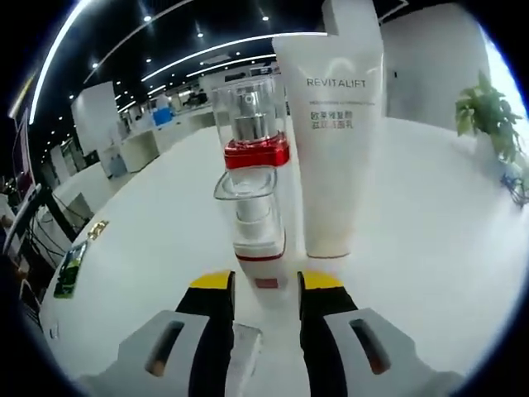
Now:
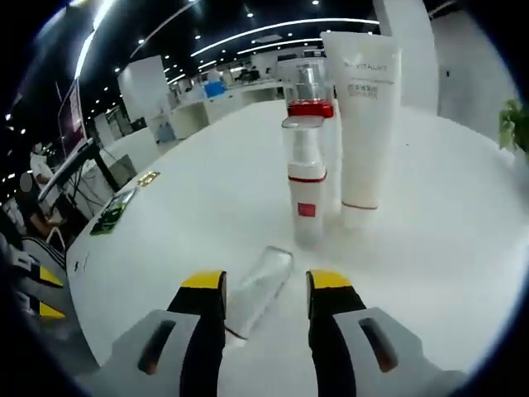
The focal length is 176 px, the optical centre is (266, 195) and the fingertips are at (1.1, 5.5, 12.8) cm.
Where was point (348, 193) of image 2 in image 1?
[315, 246]
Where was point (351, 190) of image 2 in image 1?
[319, 242]
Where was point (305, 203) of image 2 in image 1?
[263, 278]
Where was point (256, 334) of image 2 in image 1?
out of view
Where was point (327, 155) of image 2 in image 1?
[283, 209]
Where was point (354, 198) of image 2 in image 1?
[323, 250]
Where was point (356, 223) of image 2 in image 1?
[328, 268]
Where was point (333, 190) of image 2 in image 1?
[295, 238]
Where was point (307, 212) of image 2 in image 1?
[267, 285]
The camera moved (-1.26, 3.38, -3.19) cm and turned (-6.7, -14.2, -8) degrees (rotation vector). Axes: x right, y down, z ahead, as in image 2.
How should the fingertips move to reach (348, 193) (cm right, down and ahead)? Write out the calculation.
In image 1: (315, 246)
Lens distortion: too large to triangulate
Estimated depth ≈ 15.2 cm
Right of the camera ≈ 7.7 cm
Down from the camera ≈ -0.2 cm
From the fingertips = (right, down, depth) - fingertips = (7.7, -0.2, 15.2) - (1.1, 5.5, 12.8) = (6.6, -5.7, 2.4) cm
Is that point where the fingertips would close? no
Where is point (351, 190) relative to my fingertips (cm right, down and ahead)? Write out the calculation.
In image 1: (319, 242)
Lens distortion: too large to triangulate
Estimated depth ≈ 14.9 cm
Right of the camera ≈ 7.9 cm
Down from the camera ≈ -0.4 cm
From the fingertips = (right, down, depth) - fingertips = (7.9, -0.4, 14.9) - (1.1, 5.5, 12.8) = (6.8, -5.9, 2.1) cm
Is that point where the fingertips would close? no
